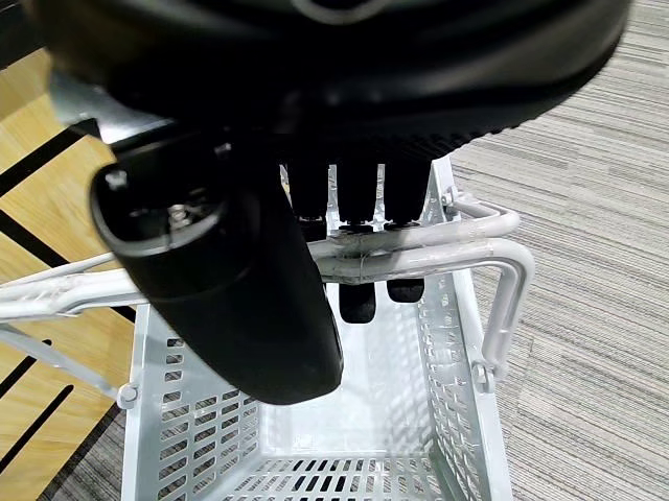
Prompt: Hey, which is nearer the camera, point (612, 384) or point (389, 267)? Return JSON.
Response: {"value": "point (389, 267)"}

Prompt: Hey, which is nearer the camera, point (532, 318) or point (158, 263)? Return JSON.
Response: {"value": "point (158, 263)"}

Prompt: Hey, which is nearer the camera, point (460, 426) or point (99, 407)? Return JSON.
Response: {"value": "point (460, 426)"}

